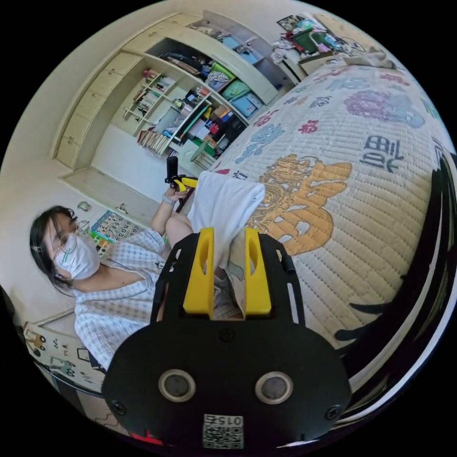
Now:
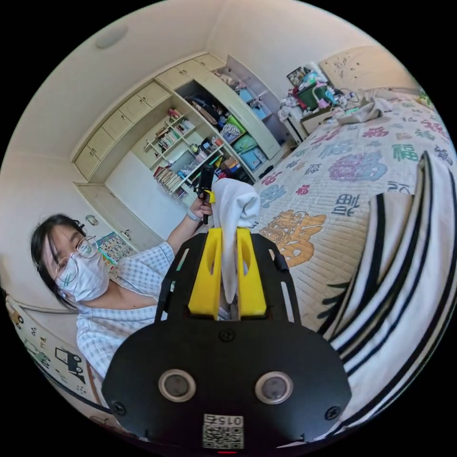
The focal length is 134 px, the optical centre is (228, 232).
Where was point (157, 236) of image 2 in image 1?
[154, 202]
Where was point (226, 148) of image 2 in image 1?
[214, 97]
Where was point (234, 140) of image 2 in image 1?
[222, 87]
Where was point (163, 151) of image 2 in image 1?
[143, 114]
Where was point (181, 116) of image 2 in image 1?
[158, 75]
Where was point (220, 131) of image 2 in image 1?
[204, 80]
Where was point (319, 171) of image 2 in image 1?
[331, 104]
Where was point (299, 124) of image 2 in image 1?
[296, 66]
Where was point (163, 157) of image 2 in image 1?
[145, 120]
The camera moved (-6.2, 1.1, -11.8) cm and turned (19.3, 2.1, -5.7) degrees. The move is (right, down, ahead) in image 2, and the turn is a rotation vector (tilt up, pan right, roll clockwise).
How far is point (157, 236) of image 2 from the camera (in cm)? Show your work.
Match in image 1: (154, 202)
Lens distortion: too large to triangulate
Estimated depth ≈ 256.0 cm
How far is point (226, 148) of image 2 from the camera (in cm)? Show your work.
Match in image 1: (214, 97)
Lens distortion: too large to triangulate
Estimated depth ≈ 205.4 cm
